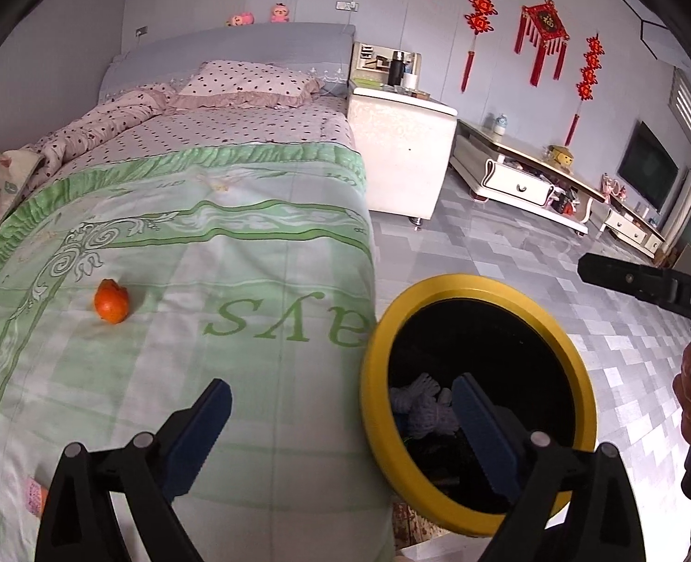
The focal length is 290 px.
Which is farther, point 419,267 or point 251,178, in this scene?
point 419,267

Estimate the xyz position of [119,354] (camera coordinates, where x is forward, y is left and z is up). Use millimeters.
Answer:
(213, 226, -69)

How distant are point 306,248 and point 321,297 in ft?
0.260

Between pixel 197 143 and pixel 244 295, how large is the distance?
73.4cm

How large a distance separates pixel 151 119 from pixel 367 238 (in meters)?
1.497

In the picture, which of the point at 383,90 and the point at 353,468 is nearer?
the point at 353,468

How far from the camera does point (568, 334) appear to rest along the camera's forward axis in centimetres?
97.7

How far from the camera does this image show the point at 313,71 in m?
1.435

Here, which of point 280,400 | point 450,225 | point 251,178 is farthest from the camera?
point 450,225

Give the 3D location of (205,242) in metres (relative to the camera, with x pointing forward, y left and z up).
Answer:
(0.347, 0.186, 0.054)

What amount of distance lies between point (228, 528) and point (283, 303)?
0.212m

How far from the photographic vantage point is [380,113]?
1.004 m

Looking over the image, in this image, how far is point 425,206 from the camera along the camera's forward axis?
1295mm

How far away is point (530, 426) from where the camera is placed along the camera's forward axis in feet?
0.843

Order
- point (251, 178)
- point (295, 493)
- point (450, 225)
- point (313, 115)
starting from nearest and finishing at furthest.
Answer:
point (295, 493) → point (251, 178) → point (313, 115) → point (450, 225)

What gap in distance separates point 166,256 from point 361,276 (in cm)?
25.8

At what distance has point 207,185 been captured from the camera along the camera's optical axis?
1.559 feet

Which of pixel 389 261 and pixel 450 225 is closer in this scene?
pixel 389 261

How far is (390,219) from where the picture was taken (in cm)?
136.8

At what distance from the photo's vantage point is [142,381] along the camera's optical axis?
198 millimetres

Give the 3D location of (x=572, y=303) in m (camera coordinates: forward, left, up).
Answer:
(1.145, -1.192, -0.094)

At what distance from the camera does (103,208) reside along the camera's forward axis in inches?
16.63

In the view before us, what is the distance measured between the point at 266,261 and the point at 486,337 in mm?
280
